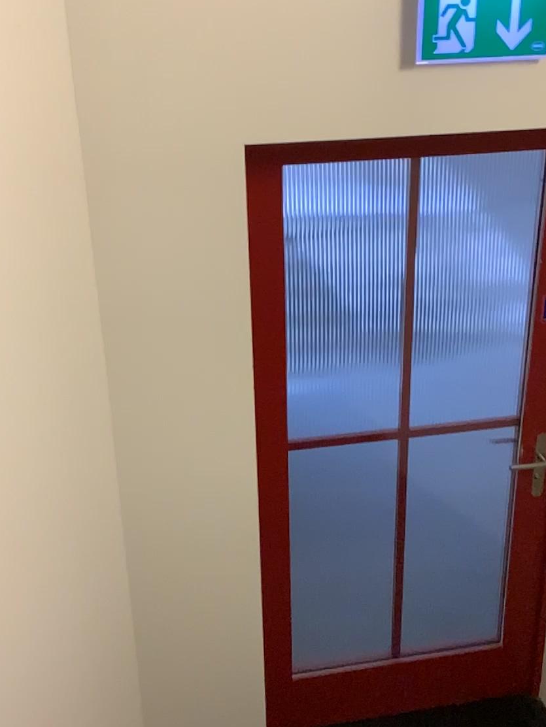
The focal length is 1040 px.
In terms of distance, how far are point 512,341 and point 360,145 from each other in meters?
1.80

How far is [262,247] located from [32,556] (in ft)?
2.92

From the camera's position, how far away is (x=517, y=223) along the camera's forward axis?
3859 mm

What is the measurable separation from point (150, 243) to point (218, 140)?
0.28 metres

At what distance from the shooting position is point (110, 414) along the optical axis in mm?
2542

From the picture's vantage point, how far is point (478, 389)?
13.9 ft

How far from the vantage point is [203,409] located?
2.60 meters

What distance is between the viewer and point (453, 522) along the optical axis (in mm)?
4302

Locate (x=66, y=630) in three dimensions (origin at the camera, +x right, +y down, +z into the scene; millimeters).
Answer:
(-462, 598, 2362)

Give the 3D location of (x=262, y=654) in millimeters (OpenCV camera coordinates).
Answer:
(-32, 902, 3228)

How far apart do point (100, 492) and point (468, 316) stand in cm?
211

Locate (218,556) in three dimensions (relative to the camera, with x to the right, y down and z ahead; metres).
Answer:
(-0.15, 0.52, 2.80)

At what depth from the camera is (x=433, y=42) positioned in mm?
2265

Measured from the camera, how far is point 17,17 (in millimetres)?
1946

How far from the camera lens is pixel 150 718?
2.95 m

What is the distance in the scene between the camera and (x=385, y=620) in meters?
4.02
